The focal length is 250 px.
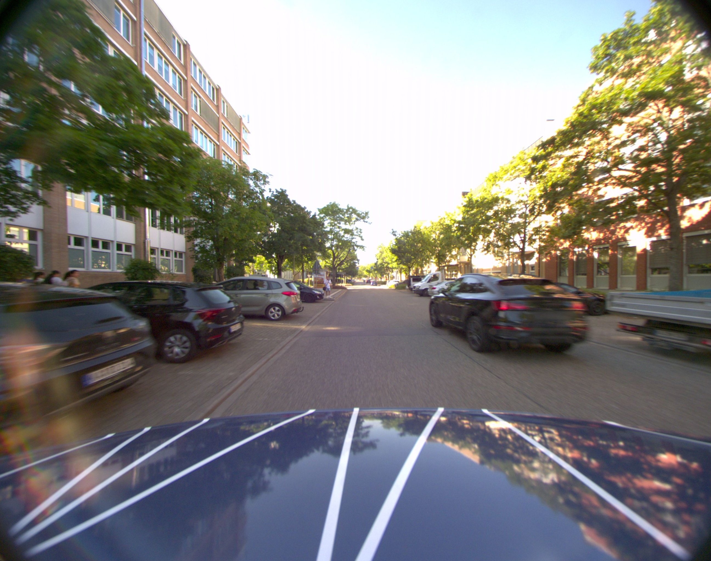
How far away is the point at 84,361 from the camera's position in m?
2.40

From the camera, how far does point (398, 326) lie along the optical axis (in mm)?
8522

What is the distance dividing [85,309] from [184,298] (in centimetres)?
182

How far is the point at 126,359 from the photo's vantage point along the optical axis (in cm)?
288

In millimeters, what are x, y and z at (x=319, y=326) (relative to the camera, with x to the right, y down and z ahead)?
(-1377, 1583, 9097)

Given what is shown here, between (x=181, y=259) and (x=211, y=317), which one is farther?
(x=181, y=259)

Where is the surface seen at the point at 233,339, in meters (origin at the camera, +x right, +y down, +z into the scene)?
(-2.58, 1.18, 5.22)

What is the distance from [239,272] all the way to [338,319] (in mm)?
17414

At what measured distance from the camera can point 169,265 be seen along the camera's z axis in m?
22.8

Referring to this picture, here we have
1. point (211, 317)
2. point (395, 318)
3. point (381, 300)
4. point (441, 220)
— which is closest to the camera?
point (211, 317)

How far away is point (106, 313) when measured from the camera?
3.01 metres

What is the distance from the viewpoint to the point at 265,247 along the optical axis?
2746cm

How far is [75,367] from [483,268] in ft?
134

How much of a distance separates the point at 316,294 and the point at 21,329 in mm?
14092

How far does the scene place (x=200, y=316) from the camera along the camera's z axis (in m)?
4.37

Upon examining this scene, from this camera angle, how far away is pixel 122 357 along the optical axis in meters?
2.85

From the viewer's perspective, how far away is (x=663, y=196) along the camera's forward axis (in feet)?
42.4

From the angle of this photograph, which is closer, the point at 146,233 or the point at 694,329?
the point at 694,329

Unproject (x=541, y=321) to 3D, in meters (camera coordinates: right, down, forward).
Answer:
(2.67, 0.55, 3.61)

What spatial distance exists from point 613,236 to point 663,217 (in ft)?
16.0

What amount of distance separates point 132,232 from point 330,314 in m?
17.9

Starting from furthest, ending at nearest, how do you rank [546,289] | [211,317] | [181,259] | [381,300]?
[181,259] → [381,300] → [211,317] → [546,289]

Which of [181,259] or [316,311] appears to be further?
[181,259]
